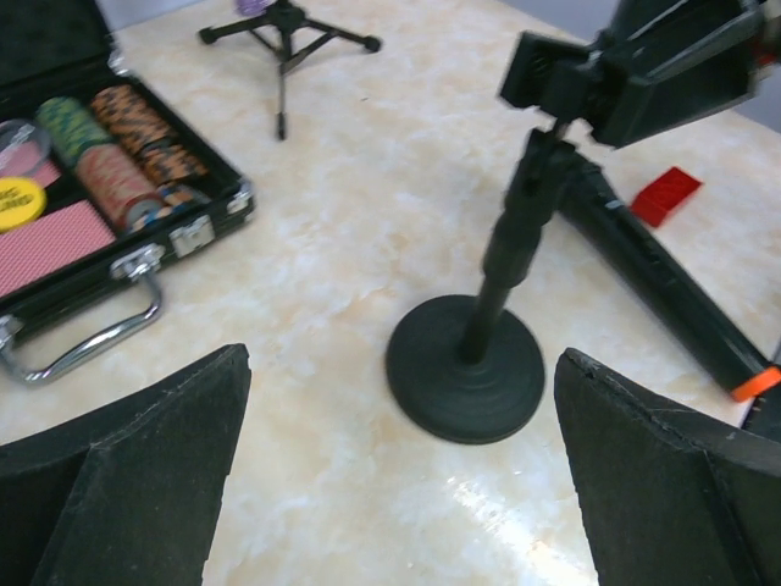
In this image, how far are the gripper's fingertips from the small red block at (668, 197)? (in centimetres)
41.0 centimetres
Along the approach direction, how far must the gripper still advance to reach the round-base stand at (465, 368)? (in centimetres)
10.6 centimetres
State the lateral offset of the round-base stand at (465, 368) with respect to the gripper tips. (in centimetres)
Right: 4.5 centimetres
